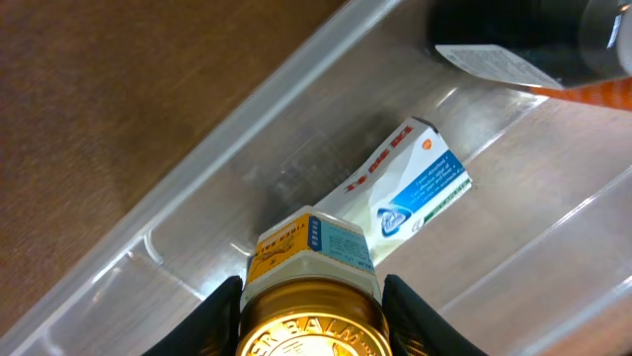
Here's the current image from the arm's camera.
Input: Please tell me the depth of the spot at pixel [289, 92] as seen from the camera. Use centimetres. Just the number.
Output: 16.9
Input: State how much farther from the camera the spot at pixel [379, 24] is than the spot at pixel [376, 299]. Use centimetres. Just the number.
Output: 8.2
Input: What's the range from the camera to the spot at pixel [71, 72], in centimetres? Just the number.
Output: 15.1
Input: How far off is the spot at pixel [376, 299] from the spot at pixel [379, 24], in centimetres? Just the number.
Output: 13.8
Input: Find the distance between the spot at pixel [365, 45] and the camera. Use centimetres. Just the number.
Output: 16.6
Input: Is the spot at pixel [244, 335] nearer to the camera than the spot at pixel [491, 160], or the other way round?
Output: spot at pixel [244, 335]
